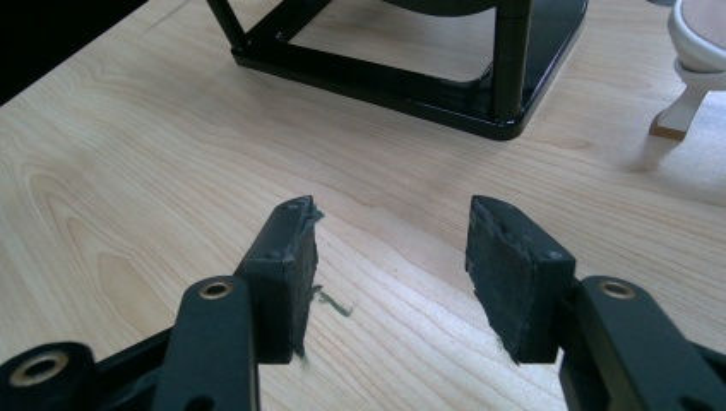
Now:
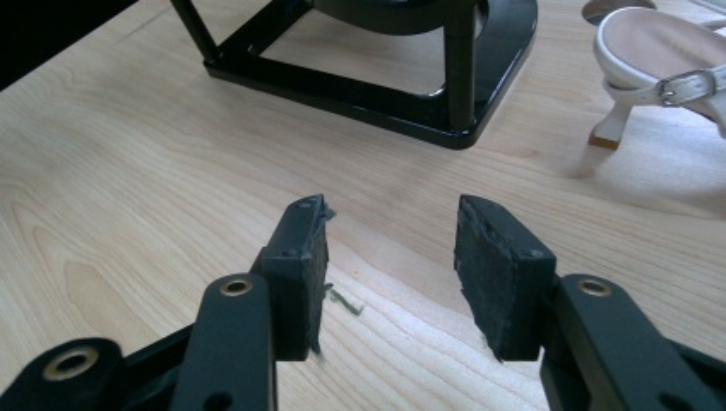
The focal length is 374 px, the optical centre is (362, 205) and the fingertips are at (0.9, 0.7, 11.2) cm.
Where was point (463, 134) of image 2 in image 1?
[508, 124]
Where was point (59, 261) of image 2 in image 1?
[92, 252]
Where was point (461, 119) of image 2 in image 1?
[507, 107]
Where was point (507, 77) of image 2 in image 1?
[556, 63]
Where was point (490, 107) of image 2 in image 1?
[538, 94]
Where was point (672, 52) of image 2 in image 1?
out of view
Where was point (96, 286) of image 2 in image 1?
[129, 279]
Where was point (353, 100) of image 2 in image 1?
[388, 88]
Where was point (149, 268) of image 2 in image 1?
[180, 261]
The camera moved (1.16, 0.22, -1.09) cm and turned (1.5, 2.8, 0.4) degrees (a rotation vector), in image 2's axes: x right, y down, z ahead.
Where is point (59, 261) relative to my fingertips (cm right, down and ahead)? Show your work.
Match in image 1: (92, 252)
Lens distortion: small
Corrected for the turn = (92, 252) rotated by (-1.5, -2.8, -0.4) degrees = (62, 266)
Shift in y = 266 - 261 = 5 px, too small to triangulate
Depth by eye ≈ 26.0 cm
Right of the camera ≈ -21.3 cm
Down from the camera ≈ 4.0 cm
Offset = (right, down, depth) - fingertips = (-21.3, 4.0, 26.0) - (0.9, 0.7, 11.2) = (-22.2, 3.3, 14.8) cm
Is that point where the fingertips would close? no
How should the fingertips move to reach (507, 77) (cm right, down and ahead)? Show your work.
Match in image 1: (556, 63)
Lens distortion: small
Corrected for the turn = (556, 63) rotated by (-1.5, -2.8, -0.4) degrees = (531, 76)
Shift in x = 531 - 507 = 24 px
Pixels from centre = 531 - 362 = 169 px
Depth = (focal length · move right - pixels from centre · move ahead) / shift = (374 · 1.16 - 169 · (-1.09)) / 24 = (433.84 - (-184.21)) / 24 = 618.05 / 24 = 25.8 cm
Right of the camera = (x - centre x) · depth / focal length = (507 - 362) · 25.8 / 374 = 10.0 cm
Down from the camera = (y - centre y) · depth / focal length = (77 - 205) · 25.8 / 374 = -8.8 cm
Offset = (right, down, depth) - fingertips = (10.0, -8.8, 25.8) - (0.9, 0.7, 11.2) = (9.1, -9.5, 14.6) cm
Is that point where the fingertips would close? no
